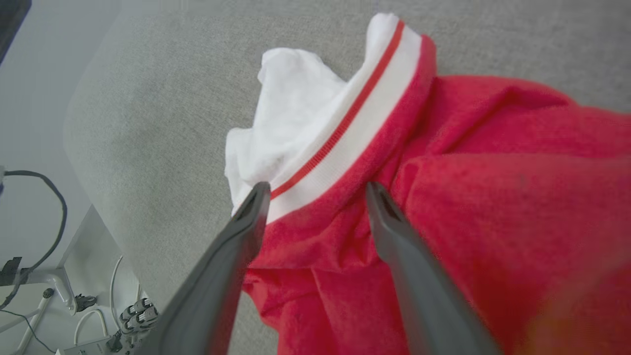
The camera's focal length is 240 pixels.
**Question:** which is deeper pixel [139, 136] or pixel [578, 92]
Options: pixel [578, 92] | pixel [139, 136]
**Answer:** pixel [139, 136]

**Question:** How much farther away does pixel [159, 292] sit than pixel [389, 30]?
Options: 1.2 inches | 3.9 inches | 0.7 inches | 2.2 inches
**Answer:** 3.9 inches

**Question:** Please report the distance between the lens and pixel [216, 214].
Options: 6.8 inches | 3.7 inches
**Answer:** 6.8 inches

**Question:** Quick check: how far is pixel [139, 136] from pixel [157, 45]?
Options: 7.4 inches | 4.4 inches
**Answer:** 4.4 inches

**Question:** In this picture, how far from the camera is pixel [239, 67]?
Options: 4.2 inches | 13.6 inches | 7.6 inches
**Answer:** 7.6 inches

